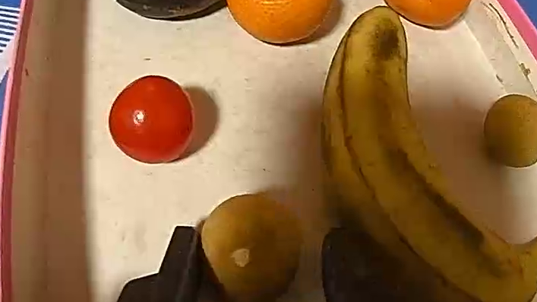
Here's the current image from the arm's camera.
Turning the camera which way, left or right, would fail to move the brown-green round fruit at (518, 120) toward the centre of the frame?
Left.

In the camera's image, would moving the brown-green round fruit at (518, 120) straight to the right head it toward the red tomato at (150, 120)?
No.

